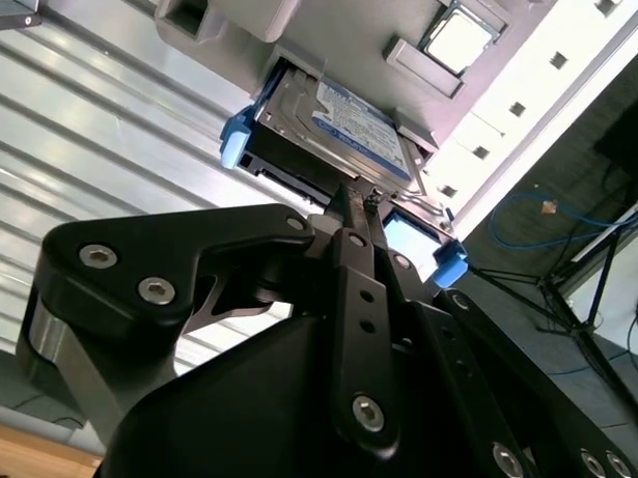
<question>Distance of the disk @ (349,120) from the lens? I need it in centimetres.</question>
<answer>22.4 centimetres</answer>
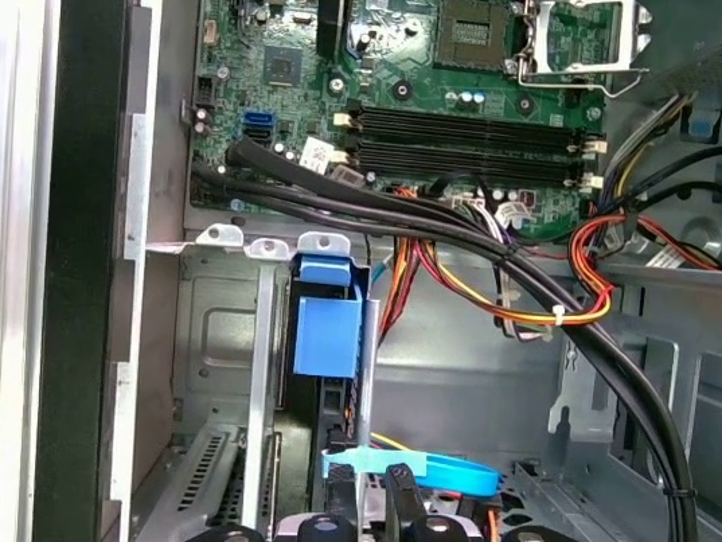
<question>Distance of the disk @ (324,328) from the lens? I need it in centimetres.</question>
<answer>17.8 centimetres</answer>
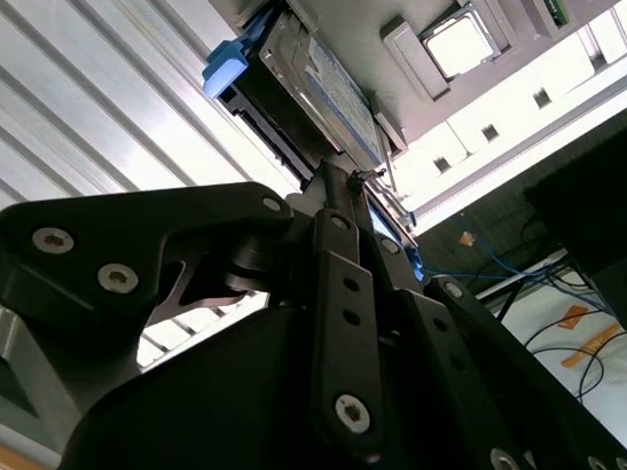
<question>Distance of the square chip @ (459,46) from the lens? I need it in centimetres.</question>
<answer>27.7 centimetres</answer>
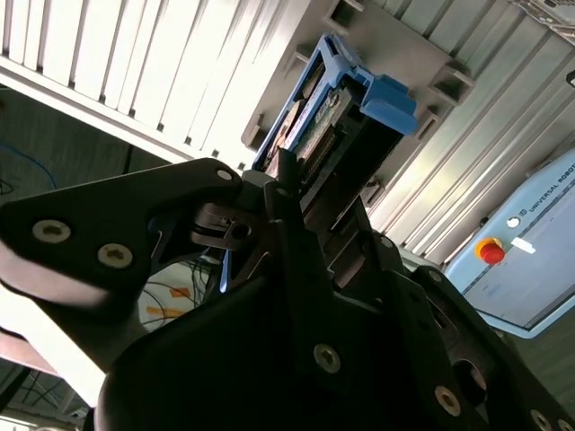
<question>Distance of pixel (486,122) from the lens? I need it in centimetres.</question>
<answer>44.8 centimetres</answer>
